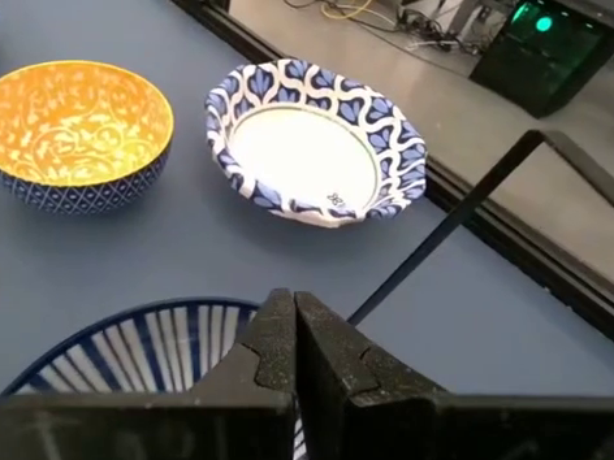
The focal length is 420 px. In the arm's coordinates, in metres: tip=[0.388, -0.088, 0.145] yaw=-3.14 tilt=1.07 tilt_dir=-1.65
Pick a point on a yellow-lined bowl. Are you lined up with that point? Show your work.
Yellow-lined bowl: pixel (70, 134)
Where the gripper would land if it went straight down: (230, 451)
Gap right in the image ≈ -0.133 m
Gap up in the image ≈ 0.206 m
Image right, in the arm's axes = (cos(yaw), sin(yaw)) = (cos(-3.14), sin(-3.14)) = (-1.000, -0.002)
Image up, in the arm's axes = (-sin(yaw), cos(yaw)) = (0.002, -1.000)
Move = gap right × image right + gap up × image up = -0.133 × (-1.000, -0.002) + 0.206 × (0.002, -1.000) = (0.133, -0.206) m
Goal = tip + move = (0.388, -0.088) + (0.133, -0.206) = (0.521, -0.294) m
Distance to move = √(0.133² + (-0.206)²) = 0.245 m
Lined up (within 0.02 m)? 0.245 ≥ 0.02, so no
